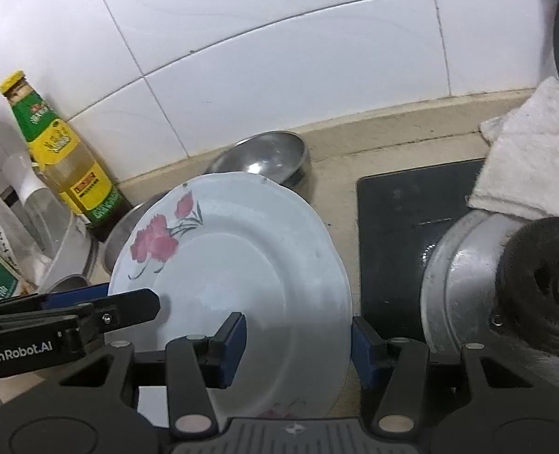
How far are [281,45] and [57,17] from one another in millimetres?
287

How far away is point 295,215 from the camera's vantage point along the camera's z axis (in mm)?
159

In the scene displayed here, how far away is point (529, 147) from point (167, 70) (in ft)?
1.267

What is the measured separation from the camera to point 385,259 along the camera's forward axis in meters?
0.263

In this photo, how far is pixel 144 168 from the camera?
1.506 ft

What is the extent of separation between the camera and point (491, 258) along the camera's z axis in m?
0.214

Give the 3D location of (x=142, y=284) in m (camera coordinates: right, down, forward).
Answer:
(-0.093, 0.038, 0.220)

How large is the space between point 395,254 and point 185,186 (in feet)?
0.545

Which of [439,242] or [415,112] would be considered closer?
[439,242]

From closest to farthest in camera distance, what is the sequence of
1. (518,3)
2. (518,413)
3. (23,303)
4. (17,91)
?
(518,413), (23,303), (518,3), (17,91)

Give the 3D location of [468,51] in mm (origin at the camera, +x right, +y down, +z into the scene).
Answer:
(198, -189, 293)

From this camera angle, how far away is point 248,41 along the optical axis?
32.5 centimetres

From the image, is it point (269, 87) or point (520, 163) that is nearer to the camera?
point (520, 163)

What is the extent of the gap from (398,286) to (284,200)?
5.04 inches

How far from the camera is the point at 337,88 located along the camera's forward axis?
35.2cm

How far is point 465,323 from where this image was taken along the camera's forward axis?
19.1 cm

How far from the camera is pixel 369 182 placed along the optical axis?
33.7 cm

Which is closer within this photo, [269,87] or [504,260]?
[504,260]

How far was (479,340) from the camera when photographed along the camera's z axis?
0.178m

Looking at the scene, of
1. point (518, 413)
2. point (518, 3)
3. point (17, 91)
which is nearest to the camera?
point (518, 413)

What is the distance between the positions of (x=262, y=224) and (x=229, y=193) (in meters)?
0.028

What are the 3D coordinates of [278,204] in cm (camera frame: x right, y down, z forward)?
(-0.1, -1.1, 16.5)

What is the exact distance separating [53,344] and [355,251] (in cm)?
23.5
